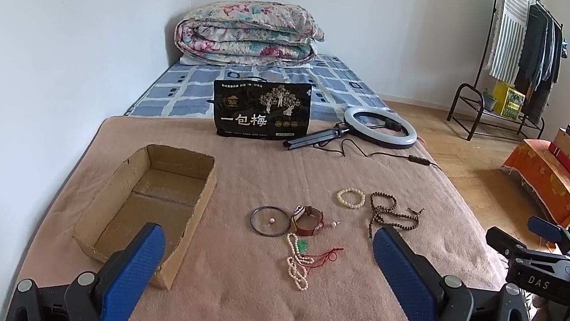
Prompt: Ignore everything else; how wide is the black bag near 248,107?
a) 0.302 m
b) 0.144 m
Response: b

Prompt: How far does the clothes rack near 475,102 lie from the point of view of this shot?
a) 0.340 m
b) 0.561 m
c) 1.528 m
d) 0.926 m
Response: c

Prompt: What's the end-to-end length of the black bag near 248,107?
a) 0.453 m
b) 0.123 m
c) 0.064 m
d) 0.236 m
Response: d

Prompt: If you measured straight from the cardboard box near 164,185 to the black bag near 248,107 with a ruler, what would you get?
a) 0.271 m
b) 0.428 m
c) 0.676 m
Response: a

